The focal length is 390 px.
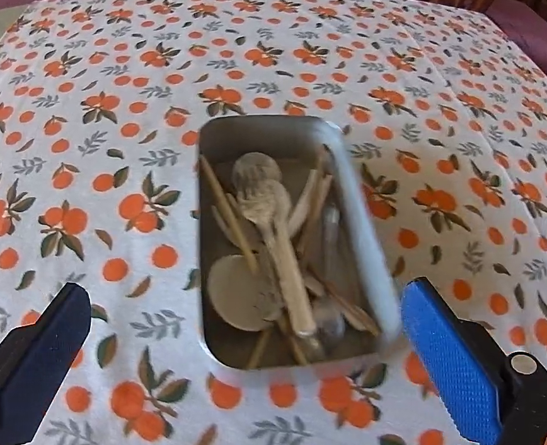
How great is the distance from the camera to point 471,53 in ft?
1.869

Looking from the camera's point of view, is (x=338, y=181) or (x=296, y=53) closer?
(x=338, y=181)

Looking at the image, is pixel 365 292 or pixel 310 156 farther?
pixel 310 156

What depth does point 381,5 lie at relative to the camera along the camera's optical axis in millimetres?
639

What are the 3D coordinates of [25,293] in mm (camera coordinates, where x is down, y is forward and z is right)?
(62, 258, -193)

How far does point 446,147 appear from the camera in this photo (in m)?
0.406

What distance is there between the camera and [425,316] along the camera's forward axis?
0.344 feet

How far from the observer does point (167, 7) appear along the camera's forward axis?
1.797ft

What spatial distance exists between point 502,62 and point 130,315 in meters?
0.701

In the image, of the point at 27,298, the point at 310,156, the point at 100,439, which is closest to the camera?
the point at 100,439

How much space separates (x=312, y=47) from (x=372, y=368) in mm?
425

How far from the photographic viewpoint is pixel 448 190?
0.368 meters

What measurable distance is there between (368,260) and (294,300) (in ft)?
0.204

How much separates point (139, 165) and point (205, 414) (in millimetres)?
230

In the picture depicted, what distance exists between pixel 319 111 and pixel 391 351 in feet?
0.881

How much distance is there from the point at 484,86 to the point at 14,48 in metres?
0.735

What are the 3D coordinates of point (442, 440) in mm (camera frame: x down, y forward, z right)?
(160, 229, 123)

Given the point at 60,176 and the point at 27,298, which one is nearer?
the point at 27,298

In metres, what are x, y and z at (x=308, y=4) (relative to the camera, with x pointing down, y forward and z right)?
(-0.376, 0.597, 0.067)

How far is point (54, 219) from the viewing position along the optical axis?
0.986 feet

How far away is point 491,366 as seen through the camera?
75 mm

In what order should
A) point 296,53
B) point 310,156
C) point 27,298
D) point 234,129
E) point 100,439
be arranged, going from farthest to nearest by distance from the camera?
point 296,53
point 310,156
point 234,129
point 27,298
point 100,439

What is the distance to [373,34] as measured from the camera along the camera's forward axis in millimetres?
552
